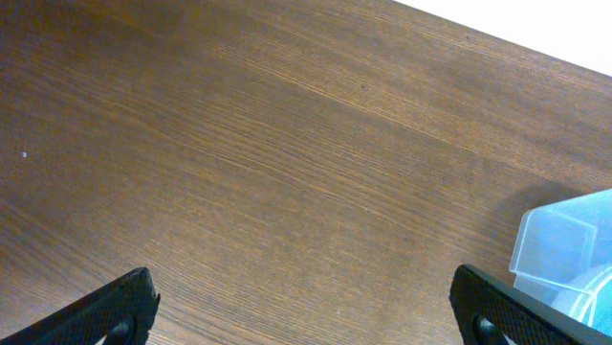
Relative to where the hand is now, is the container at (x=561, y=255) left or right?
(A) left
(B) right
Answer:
(B) right
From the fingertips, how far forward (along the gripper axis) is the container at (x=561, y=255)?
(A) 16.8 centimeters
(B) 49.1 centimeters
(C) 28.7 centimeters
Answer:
(A) 16.8 centimeters
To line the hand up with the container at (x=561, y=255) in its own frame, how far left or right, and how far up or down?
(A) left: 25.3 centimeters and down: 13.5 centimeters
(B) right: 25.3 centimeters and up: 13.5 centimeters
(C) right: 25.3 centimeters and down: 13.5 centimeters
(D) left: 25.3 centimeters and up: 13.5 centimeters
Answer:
(C) right: 25.3 centimeters and down: 13.5 centimeters
